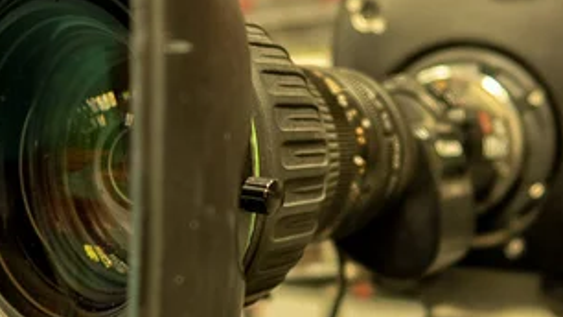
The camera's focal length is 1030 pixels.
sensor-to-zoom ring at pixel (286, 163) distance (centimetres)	28.5
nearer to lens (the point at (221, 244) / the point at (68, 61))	point at (221, 244)
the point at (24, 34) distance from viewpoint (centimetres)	34.4
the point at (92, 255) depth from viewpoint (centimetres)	32.7
